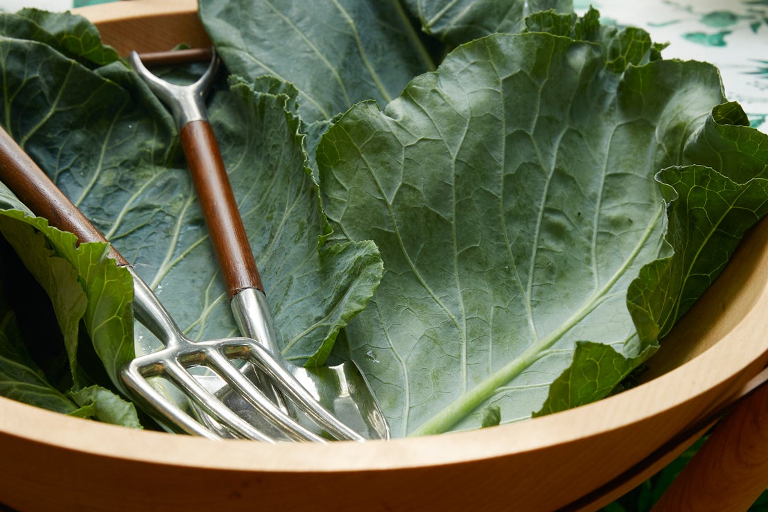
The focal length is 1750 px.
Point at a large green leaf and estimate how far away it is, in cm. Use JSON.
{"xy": [537, 217], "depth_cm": 96.1}
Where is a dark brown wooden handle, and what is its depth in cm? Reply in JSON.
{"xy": [220, 208], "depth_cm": 97.4}
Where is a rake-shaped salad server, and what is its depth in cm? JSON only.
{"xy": [245, 280], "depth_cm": 94.3}
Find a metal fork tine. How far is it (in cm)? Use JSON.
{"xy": [214, 402], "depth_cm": 85.3}
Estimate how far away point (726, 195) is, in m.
0.888
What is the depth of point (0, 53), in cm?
98.6
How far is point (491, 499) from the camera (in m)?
0.757
